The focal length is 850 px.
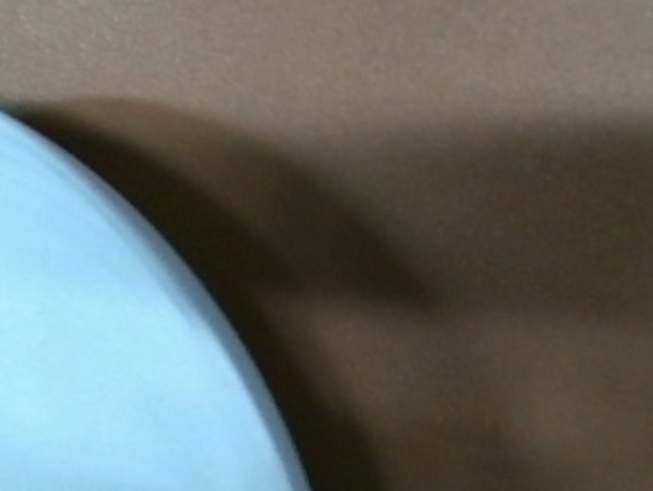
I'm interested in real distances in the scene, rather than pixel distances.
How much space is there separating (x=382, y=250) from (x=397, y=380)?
2.4cm

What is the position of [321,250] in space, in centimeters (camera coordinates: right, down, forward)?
(-0.1, 0.1, 15.8)

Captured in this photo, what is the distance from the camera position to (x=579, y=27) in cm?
13.4

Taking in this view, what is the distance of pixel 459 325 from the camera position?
148 millimetres

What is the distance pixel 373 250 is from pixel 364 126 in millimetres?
22

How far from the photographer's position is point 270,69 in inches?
6.20

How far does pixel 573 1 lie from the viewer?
0.134 m

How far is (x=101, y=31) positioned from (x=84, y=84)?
1.1 cm

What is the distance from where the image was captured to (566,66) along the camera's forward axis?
13.6 centimetres

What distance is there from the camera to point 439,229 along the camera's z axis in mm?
148

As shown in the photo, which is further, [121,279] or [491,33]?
[121,279]

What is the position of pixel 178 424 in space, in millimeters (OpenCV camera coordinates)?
(-28, 34, 161)

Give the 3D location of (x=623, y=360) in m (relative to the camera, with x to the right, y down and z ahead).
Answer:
(0.049, 0.019, 0.137)

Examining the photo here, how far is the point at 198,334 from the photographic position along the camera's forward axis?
148 millimetres

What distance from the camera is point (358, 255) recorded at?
0.508 feet

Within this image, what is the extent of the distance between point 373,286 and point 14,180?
0.071m

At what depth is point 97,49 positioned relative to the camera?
0.568 ft

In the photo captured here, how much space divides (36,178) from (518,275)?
9.1 centimetres

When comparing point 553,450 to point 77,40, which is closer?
point 553,450

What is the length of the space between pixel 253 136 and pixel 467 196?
4.3cm

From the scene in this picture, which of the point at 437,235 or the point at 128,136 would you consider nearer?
the point at 437,235
